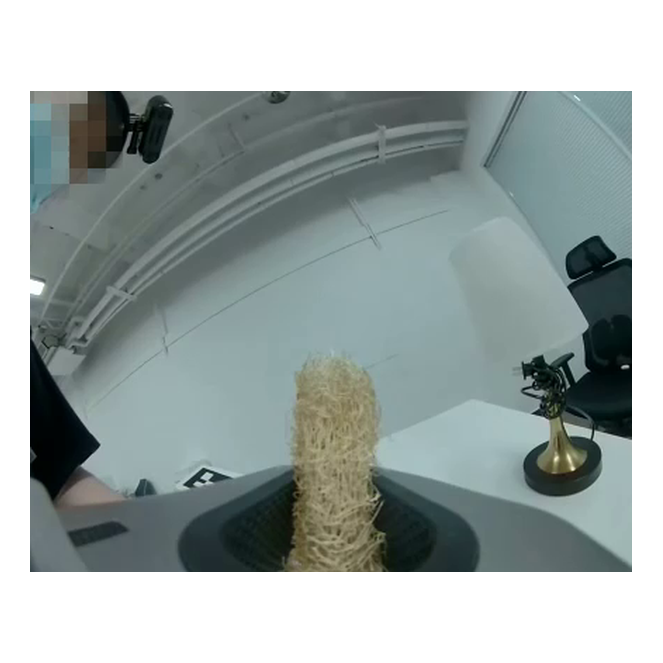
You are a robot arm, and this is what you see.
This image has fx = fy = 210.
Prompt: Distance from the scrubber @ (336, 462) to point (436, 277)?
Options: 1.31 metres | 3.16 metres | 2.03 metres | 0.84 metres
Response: 2.03 metres

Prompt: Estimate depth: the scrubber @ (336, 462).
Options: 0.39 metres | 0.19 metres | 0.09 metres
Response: 0.09 metres

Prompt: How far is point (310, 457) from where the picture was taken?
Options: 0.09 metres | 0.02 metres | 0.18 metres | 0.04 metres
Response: 0.09 metres

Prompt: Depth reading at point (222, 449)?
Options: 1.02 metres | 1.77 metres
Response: 1.77 metres

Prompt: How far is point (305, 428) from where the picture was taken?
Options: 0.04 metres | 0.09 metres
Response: 0.09 metres

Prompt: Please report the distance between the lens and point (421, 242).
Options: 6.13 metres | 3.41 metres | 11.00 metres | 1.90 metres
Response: 1.90 metres

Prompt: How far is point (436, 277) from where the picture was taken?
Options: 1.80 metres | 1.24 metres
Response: 1.80 metres

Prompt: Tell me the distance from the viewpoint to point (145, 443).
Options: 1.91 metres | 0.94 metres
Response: 1.91 metres

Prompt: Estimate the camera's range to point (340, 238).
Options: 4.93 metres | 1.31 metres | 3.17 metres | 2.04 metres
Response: 2.04 metres

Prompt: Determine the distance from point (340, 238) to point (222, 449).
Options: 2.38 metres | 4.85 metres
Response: 2.38 metres

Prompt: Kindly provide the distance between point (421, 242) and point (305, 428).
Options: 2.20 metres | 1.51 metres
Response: 2.20 metres

